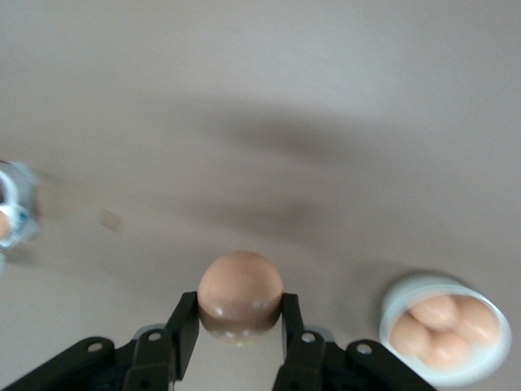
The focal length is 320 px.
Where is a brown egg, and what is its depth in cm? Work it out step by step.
Location: (241, 297)
Endpoints: (240, 251), (240, 343)
Apparent span = 343 - 251 = 92 px
Physical span ≈ 4.2 cm
Depth = focal length * physical span / apparent span = 320 * 4.2 / 92 = 14.6 cm
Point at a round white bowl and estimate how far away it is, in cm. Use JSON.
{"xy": [443, 328], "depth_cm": 33.4}
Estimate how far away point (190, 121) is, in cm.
33.2
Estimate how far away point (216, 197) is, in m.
0.355
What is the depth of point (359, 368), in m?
0.100
